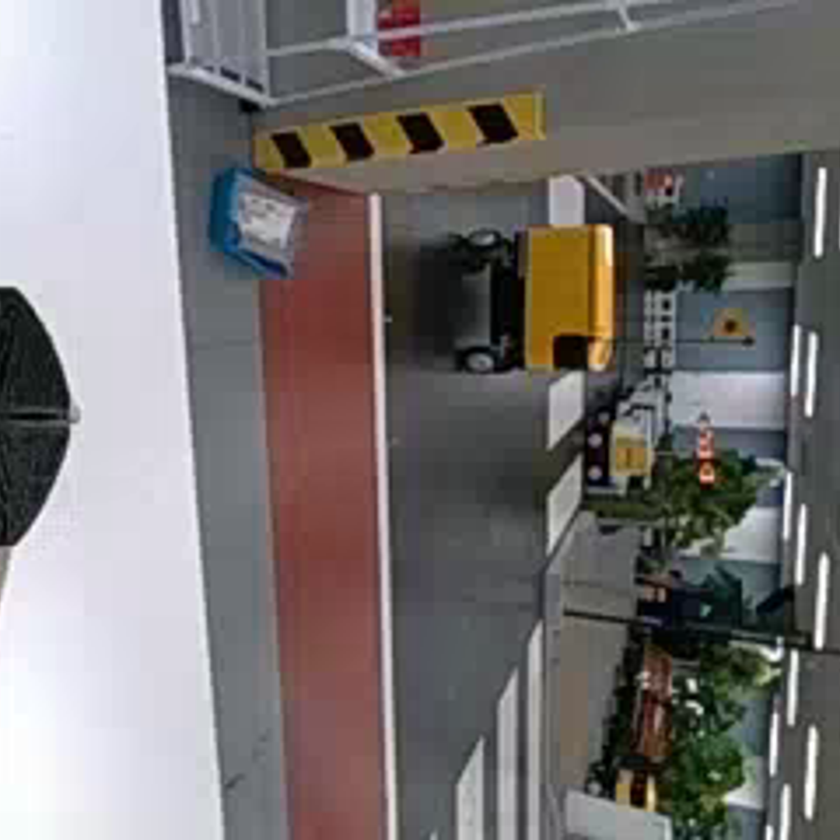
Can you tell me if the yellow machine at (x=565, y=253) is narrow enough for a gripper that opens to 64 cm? Yep
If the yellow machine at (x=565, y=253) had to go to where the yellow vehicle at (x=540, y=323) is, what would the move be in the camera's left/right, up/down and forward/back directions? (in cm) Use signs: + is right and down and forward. -10.9, 34.2, 4.9
